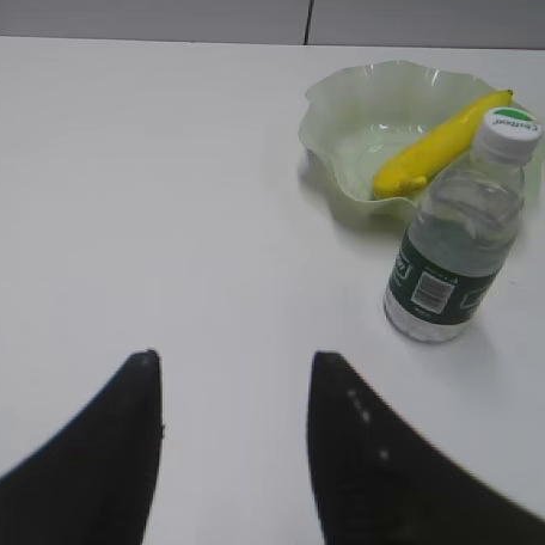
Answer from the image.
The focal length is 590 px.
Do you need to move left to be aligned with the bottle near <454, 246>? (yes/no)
No

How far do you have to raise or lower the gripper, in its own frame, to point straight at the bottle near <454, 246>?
Down 5.4 cm

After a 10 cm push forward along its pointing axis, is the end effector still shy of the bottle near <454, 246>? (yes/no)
Yes

